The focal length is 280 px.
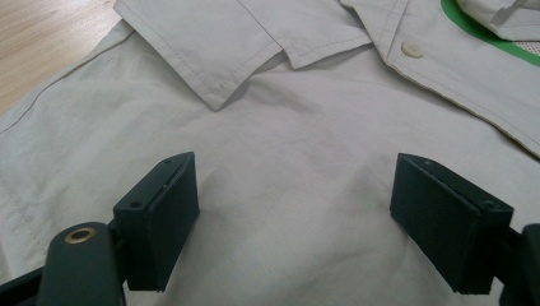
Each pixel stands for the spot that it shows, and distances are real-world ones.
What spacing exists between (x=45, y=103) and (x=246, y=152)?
8.9cm

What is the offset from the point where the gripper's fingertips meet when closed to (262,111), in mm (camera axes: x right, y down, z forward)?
(-13, -24, 5)

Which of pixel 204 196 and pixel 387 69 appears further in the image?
pixel 387 69

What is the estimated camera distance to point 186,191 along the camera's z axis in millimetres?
79

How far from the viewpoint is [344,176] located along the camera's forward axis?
104 mm

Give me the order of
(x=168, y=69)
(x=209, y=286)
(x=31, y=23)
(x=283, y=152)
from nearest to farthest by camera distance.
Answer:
(x=209, y=286) → (x=283, y=152) → (x=168, y=69) → (x=31, y=23)

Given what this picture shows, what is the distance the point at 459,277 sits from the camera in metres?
0.063

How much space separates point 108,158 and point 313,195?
81 mm

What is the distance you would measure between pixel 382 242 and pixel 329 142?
4.1 centimetres

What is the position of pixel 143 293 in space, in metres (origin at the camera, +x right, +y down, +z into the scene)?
(-0.035, 0.040, 0.077)

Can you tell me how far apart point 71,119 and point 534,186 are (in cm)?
17.9

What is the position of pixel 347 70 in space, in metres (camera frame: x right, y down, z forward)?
(0.036, -0.038, 0.128)

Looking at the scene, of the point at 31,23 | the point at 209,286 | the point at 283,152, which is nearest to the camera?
the point at 209,286

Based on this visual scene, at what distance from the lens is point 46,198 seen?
3.91 inches

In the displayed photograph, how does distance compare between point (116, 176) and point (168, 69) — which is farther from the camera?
point (168, 69)

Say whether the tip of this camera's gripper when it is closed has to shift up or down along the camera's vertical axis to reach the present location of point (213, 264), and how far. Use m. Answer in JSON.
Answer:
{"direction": "down", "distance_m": 0.030}

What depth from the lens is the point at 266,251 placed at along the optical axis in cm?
9.0

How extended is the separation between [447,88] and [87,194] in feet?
0.494

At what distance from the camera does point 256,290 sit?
0.084m

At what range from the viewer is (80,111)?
117 mm

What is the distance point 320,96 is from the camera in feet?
0.389

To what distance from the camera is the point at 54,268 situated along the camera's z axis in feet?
0.163

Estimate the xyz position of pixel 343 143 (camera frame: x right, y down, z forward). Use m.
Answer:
(0.030, -0.004, 0.110)

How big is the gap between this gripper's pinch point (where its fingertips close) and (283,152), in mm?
9

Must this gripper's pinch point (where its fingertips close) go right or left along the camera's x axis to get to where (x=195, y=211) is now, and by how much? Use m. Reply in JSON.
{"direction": "left", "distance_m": 0.036}

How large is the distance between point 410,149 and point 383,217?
0.030 metres

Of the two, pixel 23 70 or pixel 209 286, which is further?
pixel 23 70
